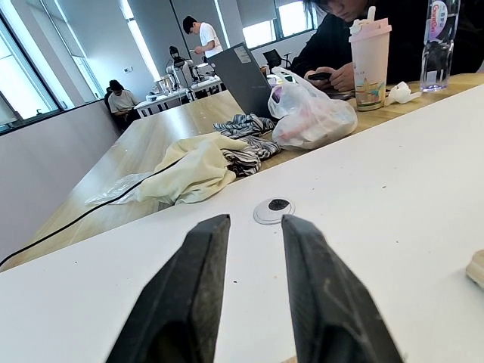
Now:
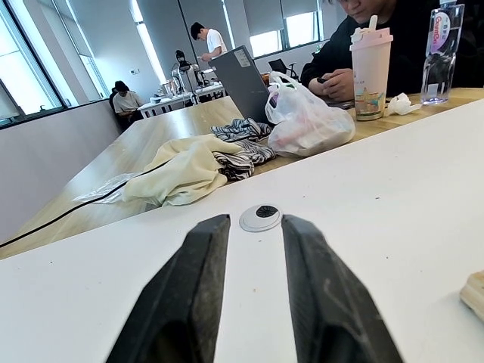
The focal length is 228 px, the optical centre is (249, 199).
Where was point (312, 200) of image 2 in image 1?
[321, 191]
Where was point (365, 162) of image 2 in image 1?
[370, 152]
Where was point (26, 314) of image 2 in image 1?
[58, 312]
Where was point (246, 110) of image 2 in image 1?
[247, 105]
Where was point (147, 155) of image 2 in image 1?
[153, 155]
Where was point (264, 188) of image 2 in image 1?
[273, 182]
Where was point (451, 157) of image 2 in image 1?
[453, 144]
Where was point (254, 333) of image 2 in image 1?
[279, 315]
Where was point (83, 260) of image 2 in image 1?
[106, 259]
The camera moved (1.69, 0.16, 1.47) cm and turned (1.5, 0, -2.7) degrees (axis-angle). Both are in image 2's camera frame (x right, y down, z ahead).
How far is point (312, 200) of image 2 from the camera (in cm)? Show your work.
Match in image 1: (321, 191)
Lens distortion: small
With the camera's turn undone = (321, 191) rotated by (-1.5, 0, 2.7) degrees = (321, 200)
Disparity in x = 321 - 312 = 9 px, too small to triangulate
Estimated depth ≈ 30.8 cm
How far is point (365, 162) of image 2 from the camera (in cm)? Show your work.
Match in image 1: (370, 152)
Lens distortion: small
With the camera's turn undone = (370, 152) rotated by (-1.5, 0, 2.7) degrees = (371, 164)
Disparity in x = 371 - 365 = 6 px, too small to triangulate
Estimated depth ≈ 36.3 cm
